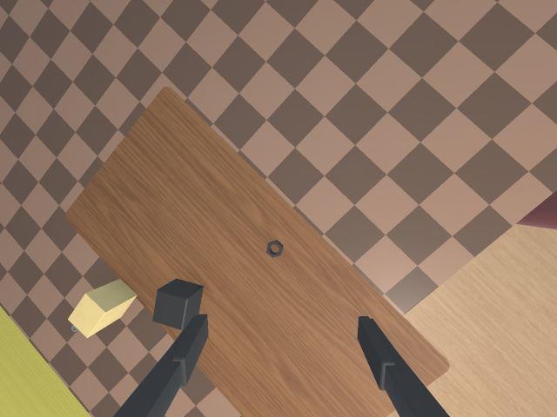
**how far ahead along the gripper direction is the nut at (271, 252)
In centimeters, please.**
17.6

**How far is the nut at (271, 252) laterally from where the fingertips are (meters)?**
left 0.015

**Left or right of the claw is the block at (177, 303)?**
left

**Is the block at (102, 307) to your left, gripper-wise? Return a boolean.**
True

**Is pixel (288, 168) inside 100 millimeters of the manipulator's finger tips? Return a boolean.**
False

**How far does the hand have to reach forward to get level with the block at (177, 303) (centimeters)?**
15.0

